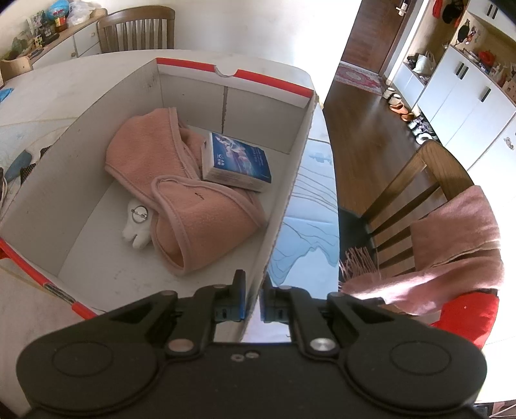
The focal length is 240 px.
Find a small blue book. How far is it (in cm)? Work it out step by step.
Location: (239, 164)
Endpoints: (202, 155), (270, 169)
Apparent span = sqrt((270 - 202)^2 + (169 - 155)^2) = 69 px
Actual span: about 7.6 cm
Distance from the camera = focal length * actual span / apparent span = 240 * 7.6 / 69 = 26.4 cm
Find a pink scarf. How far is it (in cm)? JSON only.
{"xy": [451, 251], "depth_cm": 34.1}
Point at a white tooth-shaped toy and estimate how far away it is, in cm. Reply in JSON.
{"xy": [137, 225], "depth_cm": 21.7}
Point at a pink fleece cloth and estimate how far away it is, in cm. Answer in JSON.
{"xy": [193, 209], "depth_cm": 19.1}
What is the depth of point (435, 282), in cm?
35.3
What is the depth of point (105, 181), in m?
0.242
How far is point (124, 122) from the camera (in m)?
0.235
